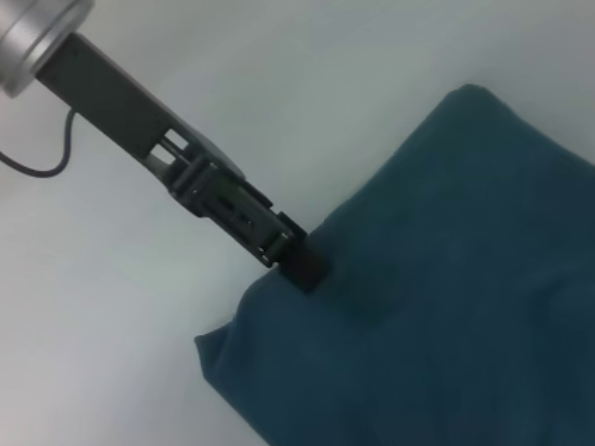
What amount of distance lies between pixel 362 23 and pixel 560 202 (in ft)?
0.673

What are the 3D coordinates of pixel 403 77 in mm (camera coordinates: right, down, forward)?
(67, -92, 537)

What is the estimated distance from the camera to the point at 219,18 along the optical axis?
62.4cm

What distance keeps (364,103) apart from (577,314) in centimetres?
19.8

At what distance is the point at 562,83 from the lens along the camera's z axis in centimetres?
49.8

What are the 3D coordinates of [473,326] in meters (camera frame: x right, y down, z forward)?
(0.087, 0.051, 0.417)

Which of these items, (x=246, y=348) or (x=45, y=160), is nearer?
(x=246, y=348)

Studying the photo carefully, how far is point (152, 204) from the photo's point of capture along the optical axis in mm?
536

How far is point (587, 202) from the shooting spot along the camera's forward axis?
43.8 cm

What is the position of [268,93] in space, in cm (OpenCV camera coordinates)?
(-1.9, -8.6, 56.3)

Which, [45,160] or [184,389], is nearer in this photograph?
[184,389]

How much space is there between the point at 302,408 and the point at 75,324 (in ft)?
0.522

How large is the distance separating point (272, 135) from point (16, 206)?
17.8 centimetres

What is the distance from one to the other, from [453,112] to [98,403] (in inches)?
10.13

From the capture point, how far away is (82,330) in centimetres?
49.5

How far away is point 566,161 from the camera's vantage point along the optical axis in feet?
1.480

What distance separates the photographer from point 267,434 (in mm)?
414

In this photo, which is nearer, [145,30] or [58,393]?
[58,393]

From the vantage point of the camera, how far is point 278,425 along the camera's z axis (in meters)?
0.414

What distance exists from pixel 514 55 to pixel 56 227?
30.7 cm

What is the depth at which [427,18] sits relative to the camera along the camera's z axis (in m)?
0.562
